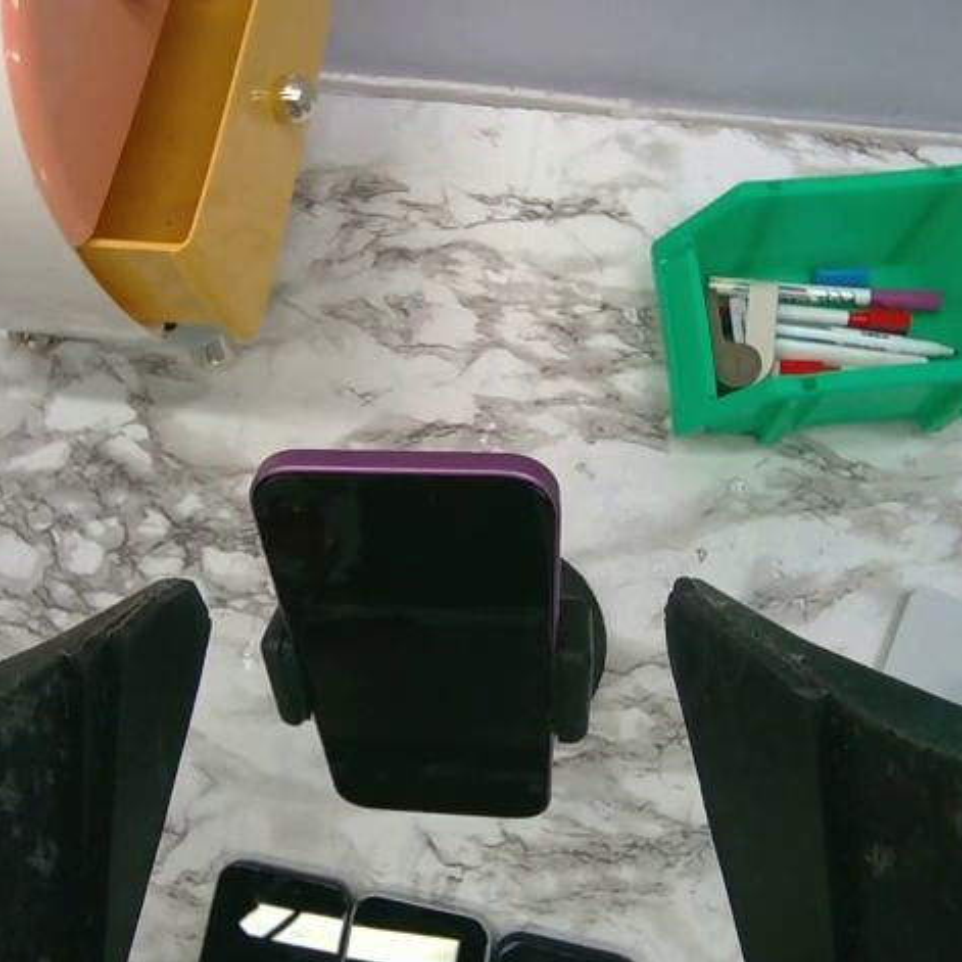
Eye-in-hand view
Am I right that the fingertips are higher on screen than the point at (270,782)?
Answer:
Yes.
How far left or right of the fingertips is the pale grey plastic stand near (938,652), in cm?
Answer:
My estimate is 25.4 centimetres to the right.
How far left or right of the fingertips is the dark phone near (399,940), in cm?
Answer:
My estimate is 2.5 centimetres to the left.
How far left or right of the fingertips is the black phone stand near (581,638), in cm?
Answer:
My estimate is 3.7 centimetres to the right.
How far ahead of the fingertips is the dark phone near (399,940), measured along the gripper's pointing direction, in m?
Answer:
0.005 metres from the fingertips.
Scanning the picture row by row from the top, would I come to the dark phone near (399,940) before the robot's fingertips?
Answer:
No.
